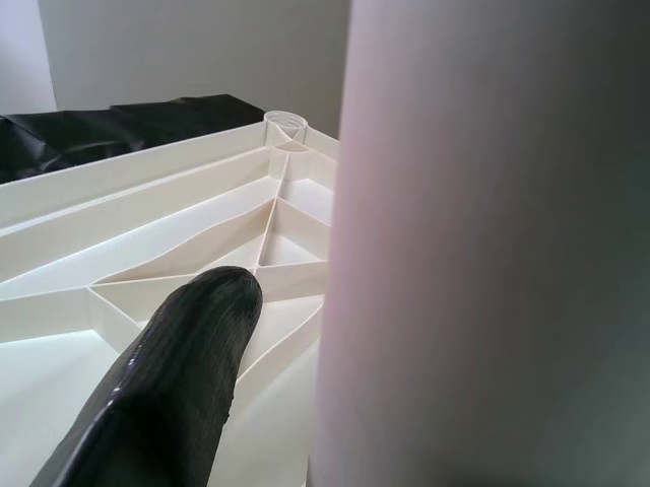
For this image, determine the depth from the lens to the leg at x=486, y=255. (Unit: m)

Roughly 0.056 m.

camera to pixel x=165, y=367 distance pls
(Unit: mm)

I'd say 62 mm.

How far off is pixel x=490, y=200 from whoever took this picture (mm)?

It's roughly 53 mm from the lens.

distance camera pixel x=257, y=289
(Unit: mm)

I'd say 100 mm.

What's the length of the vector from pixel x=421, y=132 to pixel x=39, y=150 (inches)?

The distance is about 17.3 in.

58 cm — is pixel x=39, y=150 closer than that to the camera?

Yes.

